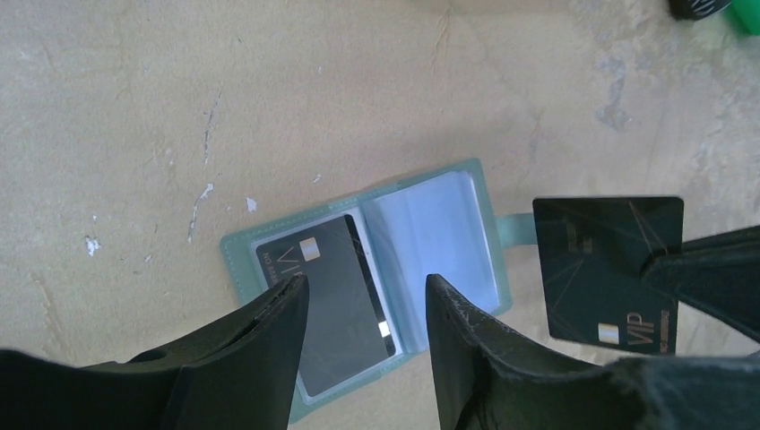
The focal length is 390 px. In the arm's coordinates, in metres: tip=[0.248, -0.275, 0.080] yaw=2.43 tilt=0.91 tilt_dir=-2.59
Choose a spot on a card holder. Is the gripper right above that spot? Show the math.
Card holder: at (426, 228)
Where the gripper would land: (328, 267)
Error right in the image ~ 0.055 m
Error up in the image ~ 0.021 m
Image right, in the arm's axes = (cos(yaw), sin(yaw)) = (cos(2.43), sin(2.43)) = (-0.757, 0.653)
Image up, in the arm's axes = (-sin(yaw), cos(yaw)) = (-0.653, -0.757)
Move = error right * image right + error up * image up = 0.055 * (-0.757, 0.653) + 0.021 * (-0.653, -0.757) = (-0.055, 0.020) m
Goal = tip + move = (0.248, -0.275) + (-0.055, 0.020) = (0.193, -0.255) m
Length of the move = sqrt((-0.055)**2 + 0.020**2) = 0.059 m
Lined up (within 0.02 m)? 0.059 >= 0.02, so no
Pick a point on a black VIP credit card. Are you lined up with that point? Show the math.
Black VIP credit card: at (600, 235)
Where the gripper would land: (328, 267)
Error right in the image ~ 0.094 m
Error up in the image ~ 0.019 m
Image right, in the arm's axes = (cos(yaw), sin(yaw)) = (cos(2.43), sin(2.43)) = (-0.757, 0.653)
Image up, in the arm's axes = (-sin(yaw), cos(yaw)) = (-0.653, -0.757)
Move = error right * image right + error up * image up = 0.094 * (-0.757, 0.653) + 0.019 * (-0.653, -0.757) = (-0.084, 0.047) m
Goal = tip + move = (0.248, -0.275) + (-0.084, 0.047) = (0.164, -0.228) m
Length of the move = sqrt((-0.084)**2 + 0.047**2) = 0.096 m
Lined up (within 0.02 m)? 0.096 >= 0.02, so no
